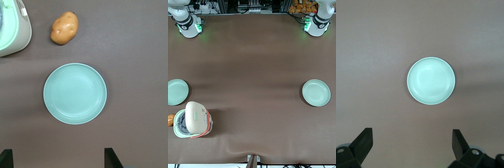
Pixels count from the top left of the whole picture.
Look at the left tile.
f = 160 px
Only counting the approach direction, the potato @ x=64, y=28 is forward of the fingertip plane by 0.288 metres.
